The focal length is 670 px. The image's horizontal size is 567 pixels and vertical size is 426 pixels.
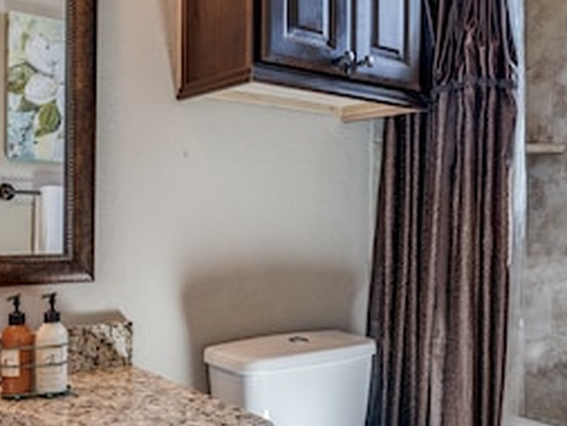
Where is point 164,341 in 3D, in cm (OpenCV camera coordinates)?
(-30, 32, 169)

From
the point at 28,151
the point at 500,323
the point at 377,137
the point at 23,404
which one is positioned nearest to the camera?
the point at 23,404

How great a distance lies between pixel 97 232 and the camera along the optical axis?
157cm

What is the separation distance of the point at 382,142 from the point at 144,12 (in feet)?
2.78

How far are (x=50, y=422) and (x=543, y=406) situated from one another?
193cm

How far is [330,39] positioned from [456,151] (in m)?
0.51

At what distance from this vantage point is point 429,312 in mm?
1885

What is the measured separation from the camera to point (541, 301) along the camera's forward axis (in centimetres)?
245

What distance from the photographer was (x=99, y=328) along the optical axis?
1504 mm

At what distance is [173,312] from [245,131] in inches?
20.6

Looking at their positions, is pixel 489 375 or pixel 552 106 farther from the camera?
pixel 552 106

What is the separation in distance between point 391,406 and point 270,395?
0.53m

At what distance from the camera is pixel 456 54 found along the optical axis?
1.80 m

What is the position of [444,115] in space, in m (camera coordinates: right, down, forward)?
(0.45, -0.27, 1.84)

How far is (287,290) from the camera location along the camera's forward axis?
1948 mm

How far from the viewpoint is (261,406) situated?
1.62 m

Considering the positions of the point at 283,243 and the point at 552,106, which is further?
the point at 552,106

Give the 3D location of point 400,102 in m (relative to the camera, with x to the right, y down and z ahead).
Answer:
(0.32, -0.30, 1.81)

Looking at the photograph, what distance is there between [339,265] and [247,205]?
40cm

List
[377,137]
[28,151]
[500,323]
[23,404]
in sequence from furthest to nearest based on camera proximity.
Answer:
[377,137], [500,323], [28,151], [23,404]

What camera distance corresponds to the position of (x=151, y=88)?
164 cm

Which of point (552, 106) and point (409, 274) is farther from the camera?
point (552, 106)

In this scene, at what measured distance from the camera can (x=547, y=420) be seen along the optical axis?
2426 millimetres
